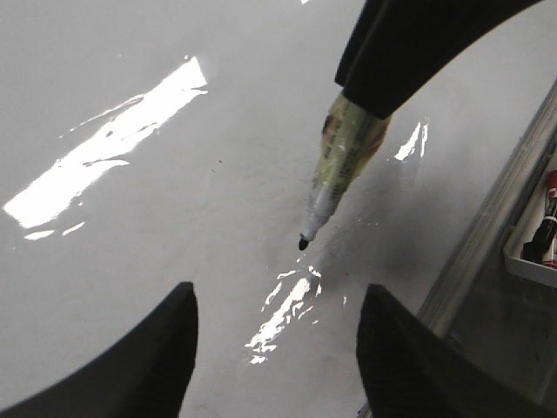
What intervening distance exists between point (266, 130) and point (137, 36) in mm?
104

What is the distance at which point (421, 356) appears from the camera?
3.09 inches

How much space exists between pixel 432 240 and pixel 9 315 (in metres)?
0.24

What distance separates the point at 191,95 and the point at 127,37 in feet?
0.18

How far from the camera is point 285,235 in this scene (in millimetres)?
256

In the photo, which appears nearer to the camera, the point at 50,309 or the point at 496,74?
the point at 50,309

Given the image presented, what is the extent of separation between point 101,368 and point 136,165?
190 mm

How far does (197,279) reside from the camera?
0.765ft

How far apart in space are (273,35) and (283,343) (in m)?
0.21

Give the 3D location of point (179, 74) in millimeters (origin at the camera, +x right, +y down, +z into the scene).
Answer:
(-64, -76, 279)

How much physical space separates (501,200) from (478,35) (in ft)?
0.62

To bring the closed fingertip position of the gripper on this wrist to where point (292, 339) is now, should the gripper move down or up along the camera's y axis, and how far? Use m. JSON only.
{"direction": "down", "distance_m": 0.047}

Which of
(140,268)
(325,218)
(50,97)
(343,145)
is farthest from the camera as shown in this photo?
(50,97)

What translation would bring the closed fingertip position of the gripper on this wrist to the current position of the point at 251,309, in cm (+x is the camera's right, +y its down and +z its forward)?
(-1.4, 3.1, 11.8)

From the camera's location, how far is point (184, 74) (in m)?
0.28

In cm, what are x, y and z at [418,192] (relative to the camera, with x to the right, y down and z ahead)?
(9.4, 0.0, 29.2)

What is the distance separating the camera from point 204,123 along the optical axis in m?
0.27

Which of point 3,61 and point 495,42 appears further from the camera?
point 495,42

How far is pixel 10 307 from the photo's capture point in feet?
0.68

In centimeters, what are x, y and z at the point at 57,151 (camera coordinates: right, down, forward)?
(-12.2, -2.2, 24.0)

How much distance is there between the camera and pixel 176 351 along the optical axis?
0.305 ft

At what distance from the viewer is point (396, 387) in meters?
0.09

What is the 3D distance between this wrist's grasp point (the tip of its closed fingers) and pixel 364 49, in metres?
0.10

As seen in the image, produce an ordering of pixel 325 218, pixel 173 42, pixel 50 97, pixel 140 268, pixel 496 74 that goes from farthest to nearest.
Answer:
1. pixel 496 74
2. pixel 173 42
3. pixel 50 97
4. pixel 140 268
5. pixel 325 218

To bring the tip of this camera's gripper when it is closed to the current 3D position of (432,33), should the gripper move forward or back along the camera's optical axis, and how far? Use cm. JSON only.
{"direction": "forward", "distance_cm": 3.4}

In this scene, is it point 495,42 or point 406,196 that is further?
point 495,42

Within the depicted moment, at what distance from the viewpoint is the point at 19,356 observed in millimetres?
200
